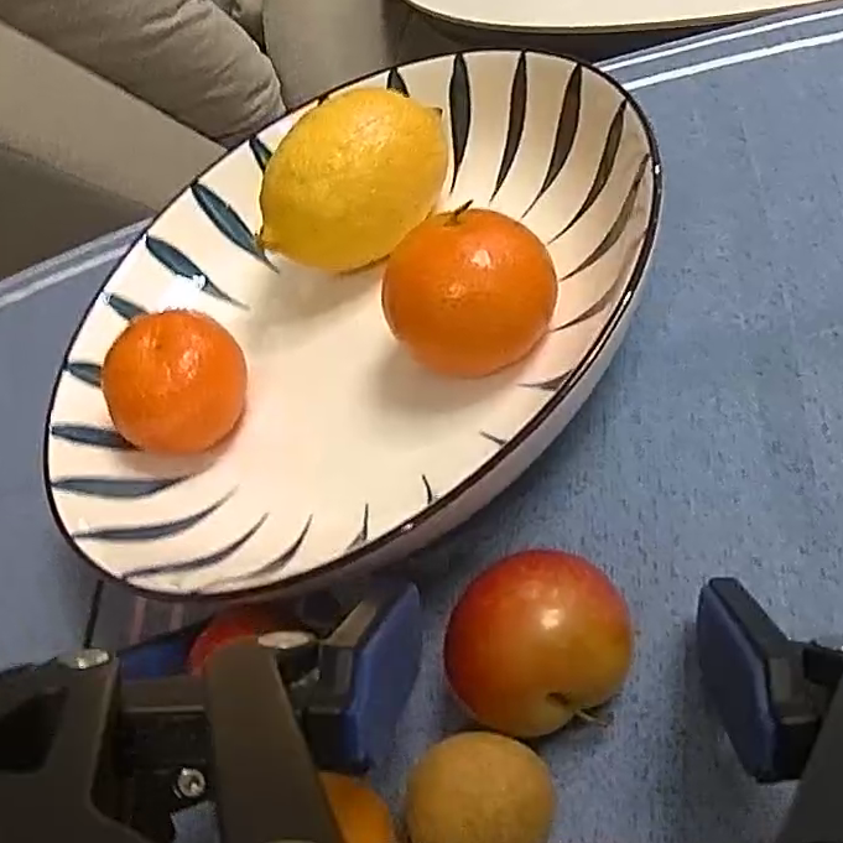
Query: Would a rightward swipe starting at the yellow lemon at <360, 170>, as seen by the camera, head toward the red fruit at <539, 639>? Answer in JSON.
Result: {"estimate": "yes"}
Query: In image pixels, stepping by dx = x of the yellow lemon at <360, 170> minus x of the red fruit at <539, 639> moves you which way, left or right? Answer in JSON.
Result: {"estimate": "left"}
